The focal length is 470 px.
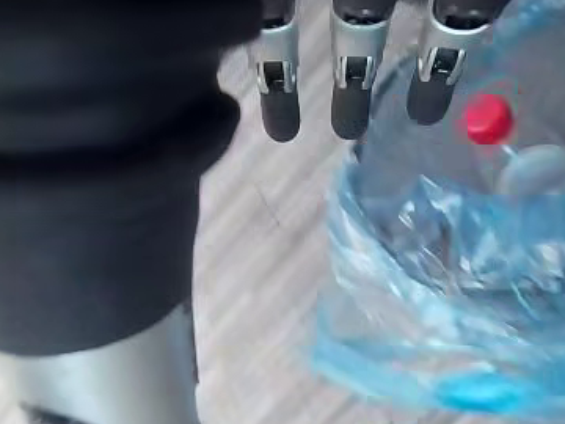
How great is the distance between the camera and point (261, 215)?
83.8 centimetres

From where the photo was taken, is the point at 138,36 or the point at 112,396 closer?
the point at 138,36

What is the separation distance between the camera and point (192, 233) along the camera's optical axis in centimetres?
6.8

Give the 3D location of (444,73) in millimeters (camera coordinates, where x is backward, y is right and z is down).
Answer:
(-141, 48, -41)

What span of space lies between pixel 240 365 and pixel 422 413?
300 millimetres

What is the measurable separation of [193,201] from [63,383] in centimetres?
3.1

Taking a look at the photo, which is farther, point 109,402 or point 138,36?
point 109,402

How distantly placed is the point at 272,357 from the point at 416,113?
1.763 ft

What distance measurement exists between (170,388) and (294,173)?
0.763m

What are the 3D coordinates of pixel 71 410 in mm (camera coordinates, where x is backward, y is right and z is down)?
(-68, -30, 28)

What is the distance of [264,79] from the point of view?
146 millimetres

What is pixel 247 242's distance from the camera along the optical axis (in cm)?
82.6

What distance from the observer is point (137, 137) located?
53 millimetres

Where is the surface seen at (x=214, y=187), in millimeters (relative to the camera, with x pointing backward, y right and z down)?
(-1024, -147, -52)

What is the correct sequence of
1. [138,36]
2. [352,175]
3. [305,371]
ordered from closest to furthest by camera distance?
[138,36], [352,175], [305,371]

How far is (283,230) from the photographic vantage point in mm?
769

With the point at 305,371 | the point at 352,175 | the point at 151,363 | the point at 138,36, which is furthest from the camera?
the point at 305,371

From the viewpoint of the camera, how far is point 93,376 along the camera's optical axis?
0.213 feet

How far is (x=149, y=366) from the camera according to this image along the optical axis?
0.222 ft

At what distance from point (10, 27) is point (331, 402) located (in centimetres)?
54.8

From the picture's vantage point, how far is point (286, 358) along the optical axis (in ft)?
2.021

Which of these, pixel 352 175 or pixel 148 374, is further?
pixel 352 175

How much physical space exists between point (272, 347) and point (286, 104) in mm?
532
